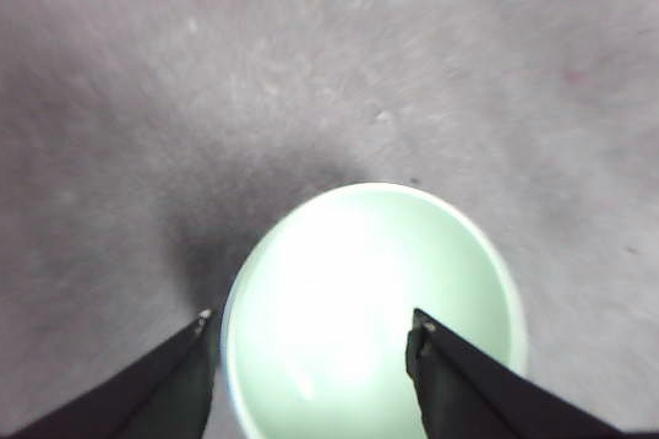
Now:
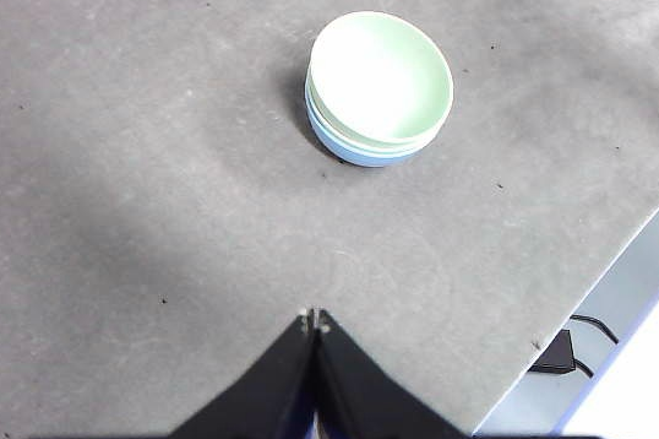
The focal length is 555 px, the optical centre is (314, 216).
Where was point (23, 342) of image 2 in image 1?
out of view
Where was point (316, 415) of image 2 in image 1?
on the gripper
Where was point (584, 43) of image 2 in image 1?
out of view
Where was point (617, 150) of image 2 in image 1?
out of view
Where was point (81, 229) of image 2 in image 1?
out of view
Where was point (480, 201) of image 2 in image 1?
[608, 272]
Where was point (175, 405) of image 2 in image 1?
out of view
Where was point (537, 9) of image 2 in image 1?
out of view
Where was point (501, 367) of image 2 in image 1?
out of view
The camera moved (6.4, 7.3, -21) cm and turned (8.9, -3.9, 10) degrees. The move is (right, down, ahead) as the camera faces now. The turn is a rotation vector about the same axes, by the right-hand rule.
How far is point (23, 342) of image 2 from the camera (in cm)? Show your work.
Match in image 1: out of view, so can't triangulate
Estimated depth: about 44.7 cm
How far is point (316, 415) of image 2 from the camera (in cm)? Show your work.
Match in image 1: it moves with the camera, so can't triangulate
Estimated depth: about 12.1 cm
